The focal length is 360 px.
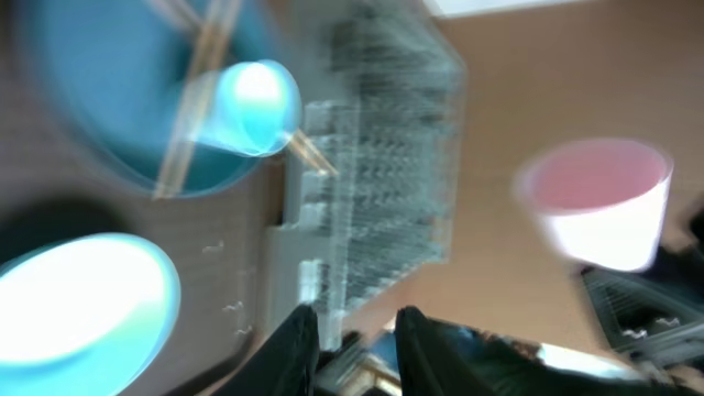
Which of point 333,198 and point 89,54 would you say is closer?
point 89,54

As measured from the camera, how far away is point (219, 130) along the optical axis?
28.4cm

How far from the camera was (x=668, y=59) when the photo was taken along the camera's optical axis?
727 millimetres

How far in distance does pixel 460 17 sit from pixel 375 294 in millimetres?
752

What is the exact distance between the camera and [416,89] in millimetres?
780

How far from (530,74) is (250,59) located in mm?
743

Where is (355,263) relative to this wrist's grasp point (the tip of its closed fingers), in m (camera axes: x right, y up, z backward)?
(0.002, -0.077, -0.520)

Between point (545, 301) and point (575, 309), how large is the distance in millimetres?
66

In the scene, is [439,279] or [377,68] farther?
[439,279]

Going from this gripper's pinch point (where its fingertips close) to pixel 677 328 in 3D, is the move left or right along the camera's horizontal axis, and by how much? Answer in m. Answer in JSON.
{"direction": "right", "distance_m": 0.197}

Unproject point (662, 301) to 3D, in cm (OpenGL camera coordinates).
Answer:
(18.6, -6.3, -21.4)

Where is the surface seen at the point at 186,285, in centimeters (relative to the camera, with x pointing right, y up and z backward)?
(-16.8, -8.7, -35.5)

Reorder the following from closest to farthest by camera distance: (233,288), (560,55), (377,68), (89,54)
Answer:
(89,54), (233,288), (377,68), (560,55)

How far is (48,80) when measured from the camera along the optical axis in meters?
0.243

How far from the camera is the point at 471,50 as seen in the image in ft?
3.017

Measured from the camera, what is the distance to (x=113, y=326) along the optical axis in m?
0.288

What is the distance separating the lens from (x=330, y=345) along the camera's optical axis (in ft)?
1.428

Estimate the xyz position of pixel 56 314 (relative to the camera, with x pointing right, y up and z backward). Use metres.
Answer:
(-0.216, -0.084, -0.256)

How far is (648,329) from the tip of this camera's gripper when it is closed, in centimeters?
23.1

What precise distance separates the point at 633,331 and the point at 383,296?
0.620 m

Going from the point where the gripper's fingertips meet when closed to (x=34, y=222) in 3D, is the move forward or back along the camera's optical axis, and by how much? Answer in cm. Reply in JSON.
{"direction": "forward", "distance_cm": 14.7}

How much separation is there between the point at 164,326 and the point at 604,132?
0.906 metres

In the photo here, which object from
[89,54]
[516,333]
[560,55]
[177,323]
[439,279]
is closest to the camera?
[89,54]

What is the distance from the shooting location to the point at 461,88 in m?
0.941

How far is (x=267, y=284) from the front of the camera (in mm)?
462

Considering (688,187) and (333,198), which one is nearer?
(333,198)

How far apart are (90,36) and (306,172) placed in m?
0.235
